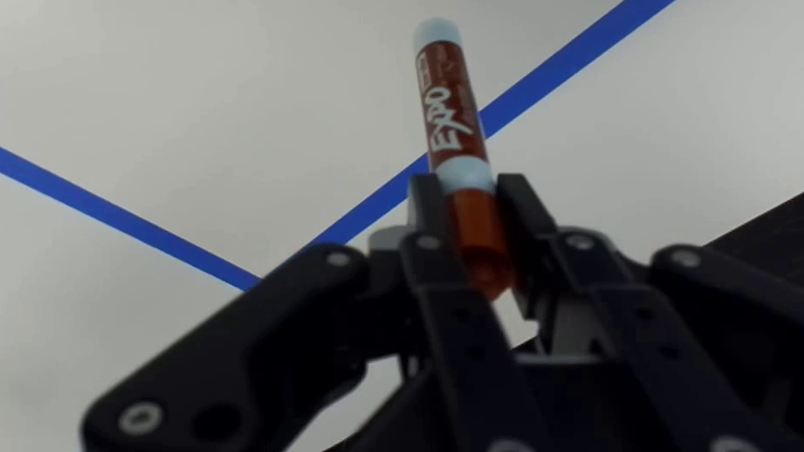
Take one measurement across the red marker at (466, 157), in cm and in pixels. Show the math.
True size ≈ 1.6 cm
Edges: (430, 167), (486, 153)
Apparent size = sqrt((486 - 430)^2 + (167 - 153)^2) = 58 px
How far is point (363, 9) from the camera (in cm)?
37.8
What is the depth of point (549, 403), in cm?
8.7
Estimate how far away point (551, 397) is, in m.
0.088
